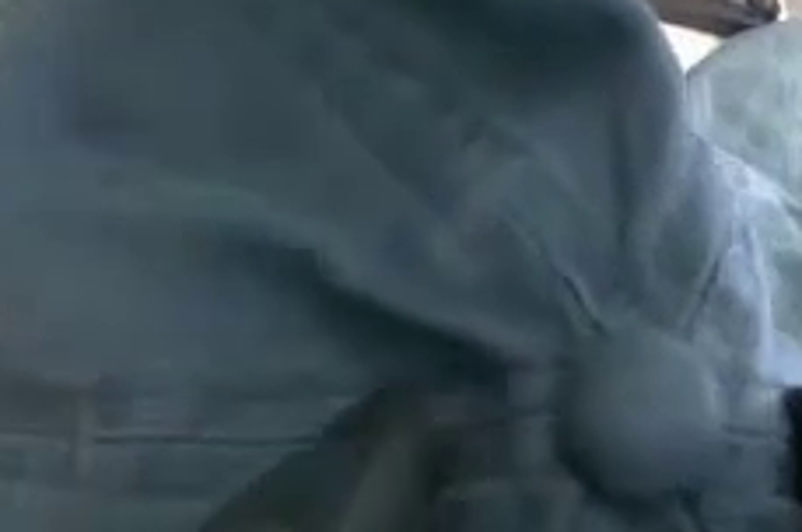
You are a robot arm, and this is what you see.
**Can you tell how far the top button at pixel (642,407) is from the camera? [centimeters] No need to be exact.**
10

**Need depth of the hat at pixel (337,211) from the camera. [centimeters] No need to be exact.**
11

